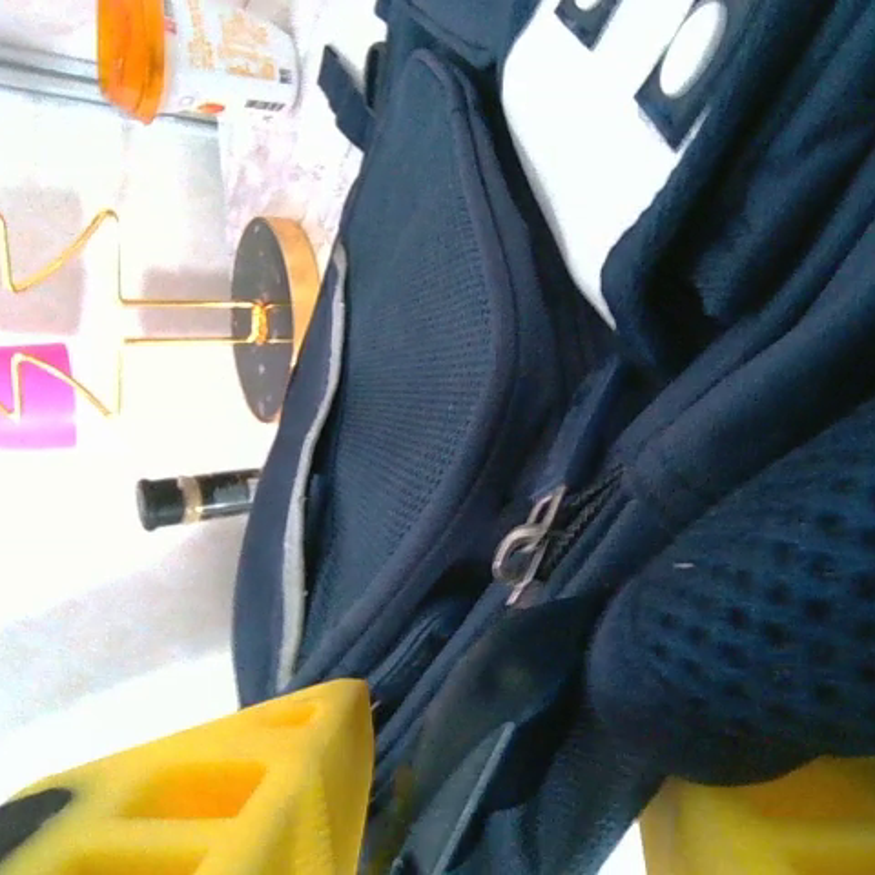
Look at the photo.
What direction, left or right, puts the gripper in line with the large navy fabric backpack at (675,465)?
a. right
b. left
a
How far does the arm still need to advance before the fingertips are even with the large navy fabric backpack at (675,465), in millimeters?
6mm.
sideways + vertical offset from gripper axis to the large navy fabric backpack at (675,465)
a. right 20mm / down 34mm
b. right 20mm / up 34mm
b
